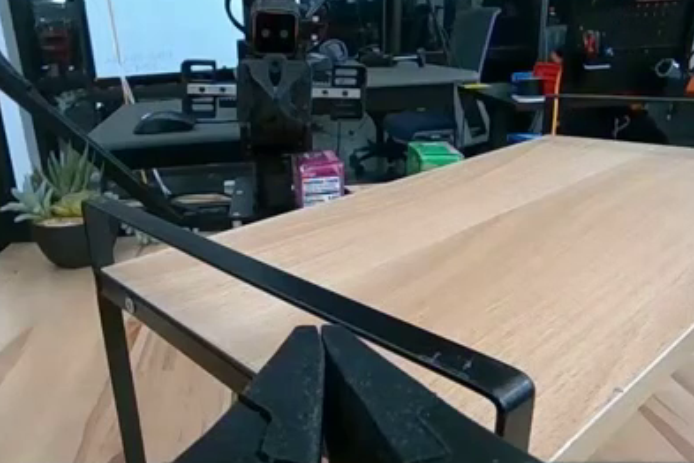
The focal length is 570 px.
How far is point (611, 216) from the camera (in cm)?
27.9
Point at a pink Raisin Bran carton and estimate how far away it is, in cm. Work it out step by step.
Pixel: (320, 172)
Edge pixels: (295, 180), (343, 175)
Size in pixels = sqrt((343 - 295)**2 + (180 - 175)**2) = 48 px
Real size ~ 4.6 cm
Depth = focal length * real size / size in pixels = 570 * 4.6 / 48 = 54.6 cm
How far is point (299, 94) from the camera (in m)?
0.56
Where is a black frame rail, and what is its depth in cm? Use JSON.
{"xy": [477, 371], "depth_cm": 11.4}
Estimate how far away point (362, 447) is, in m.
0.07
